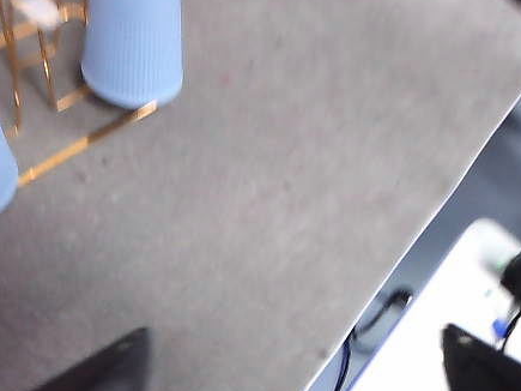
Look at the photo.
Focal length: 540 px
The arm's lateral step to align the jaws with the rack at (84, 143) is 18.3 centimetres to the left.
